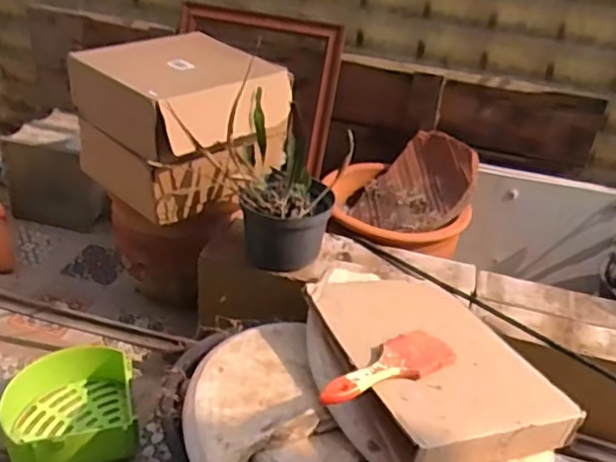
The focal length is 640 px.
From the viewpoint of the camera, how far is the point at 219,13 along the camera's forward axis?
4.185 feet

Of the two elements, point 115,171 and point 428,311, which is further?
point 115,171

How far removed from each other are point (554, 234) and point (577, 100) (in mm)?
253

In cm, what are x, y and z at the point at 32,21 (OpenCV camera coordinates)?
(-60.2, -45.8, 139.6)

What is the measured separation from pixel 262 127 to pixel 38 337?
0.53 m

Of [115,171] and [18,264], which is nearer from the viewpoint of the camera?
[115,171]

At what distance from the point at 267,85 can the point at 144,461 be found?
0.59 m

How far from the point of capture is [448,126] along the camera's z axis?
4.100 feet

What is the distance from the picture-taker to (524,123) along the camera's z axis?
1.21 metres

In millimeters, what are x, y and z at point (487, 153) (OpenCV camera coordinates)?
(357, -154, 1274)

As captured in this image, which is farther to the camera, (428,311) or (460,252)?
(460,252)

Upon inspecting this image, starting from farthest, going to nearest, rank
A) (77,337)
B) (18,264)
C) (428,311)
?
1. (18,264)
2. (77,337)
3. (428,311)

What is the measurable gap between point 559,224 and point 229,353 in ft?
2.33

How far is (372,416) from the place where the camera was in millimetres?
712

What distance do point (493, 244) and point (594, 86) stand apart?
344mm

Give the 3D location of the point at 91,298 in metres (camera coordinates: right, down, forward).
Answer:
(-0.403, 0.126, 1.191)

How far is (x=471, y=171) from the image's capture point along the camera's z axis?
118.3cm

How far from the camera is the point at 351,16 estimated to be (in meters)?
1.24

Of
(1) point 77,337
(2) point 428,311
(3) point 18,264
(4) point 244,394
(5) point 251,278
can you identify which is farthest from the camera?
(3) point 18,264

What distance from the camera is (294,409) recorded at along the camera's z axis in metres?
0.76

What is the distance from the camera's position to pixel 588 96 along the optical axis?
1171mm

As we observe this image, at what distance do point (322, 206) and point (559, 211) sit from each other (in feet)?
1.69

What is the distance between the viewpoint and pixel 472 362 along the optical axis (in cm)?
79.1
